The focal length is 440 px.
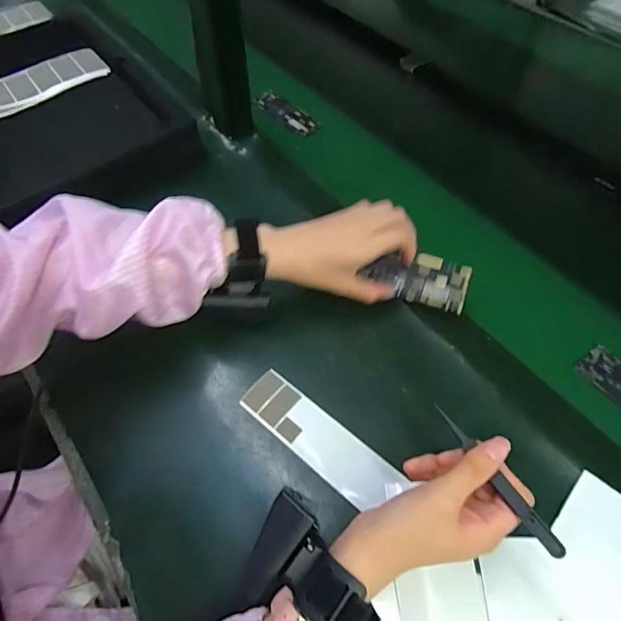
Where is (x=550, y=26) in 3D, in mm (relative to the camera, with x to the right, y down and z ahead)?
(440, -520, 808)

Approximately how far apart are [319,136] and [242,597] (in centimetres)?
56.1

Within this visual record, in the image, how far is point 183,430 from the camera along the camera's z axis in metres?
0.479

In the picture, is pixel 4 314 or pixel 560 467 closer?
pixel 4 314

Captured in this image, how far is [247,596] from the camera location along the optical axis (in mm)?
297

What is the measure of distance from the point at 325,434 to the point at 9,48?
2.520ft

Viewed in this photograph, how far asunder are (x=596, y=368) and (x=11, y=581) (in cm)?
57.0

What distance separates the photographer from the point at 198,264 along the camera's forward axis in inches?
14.99

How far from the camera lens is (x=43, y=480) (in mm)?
508

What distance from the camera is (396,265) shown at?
45.9cm

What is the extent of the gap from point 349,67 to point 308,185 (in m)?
0.371

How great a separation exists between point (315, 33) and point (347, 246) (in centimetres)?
63.4

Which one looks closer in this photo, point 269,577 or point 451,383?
point 269,577

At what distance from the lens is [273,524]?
1.019 feet

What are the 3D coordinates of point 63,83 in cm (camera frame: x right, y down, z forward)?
(-37.9, -34.8, 67.7)

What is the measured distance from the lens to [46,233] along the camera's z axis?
1.153 feet

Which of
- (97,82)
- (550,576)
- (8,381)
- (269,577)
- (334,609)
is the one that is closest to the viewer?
(334,609)

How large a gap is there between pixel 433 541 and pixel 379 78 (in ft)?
2.495

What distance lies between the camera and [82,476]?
0.384 meters

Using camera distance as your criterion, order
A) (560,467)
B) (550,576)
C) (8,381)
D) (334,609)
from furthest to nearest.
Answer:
(8,381) → (560,467) → (550,576) → (334,609)

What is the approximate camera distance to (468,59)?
0.880m

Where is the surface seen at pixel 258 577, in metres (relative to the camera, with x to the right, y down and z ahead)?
(-0.035, 0.181, 0.299)

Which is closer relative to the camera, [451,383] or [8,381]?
[451,383]
